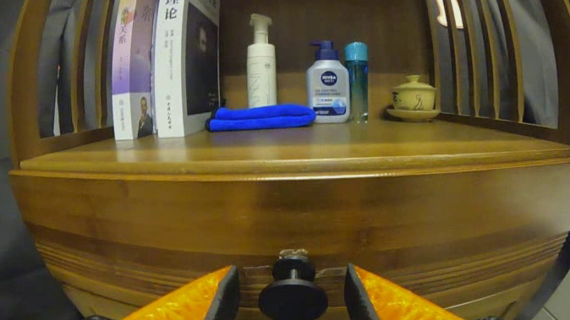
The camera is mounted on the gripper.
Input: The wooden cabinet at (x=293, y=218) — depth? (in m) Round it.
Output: 0.15 m
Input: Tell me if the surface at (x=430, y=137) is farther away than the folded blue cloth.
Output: No
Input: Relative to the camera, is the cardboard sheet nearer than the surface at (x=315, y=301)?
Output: Cardboard sheet not visible
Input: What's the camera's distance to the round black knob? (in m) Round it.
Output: 0.11 m
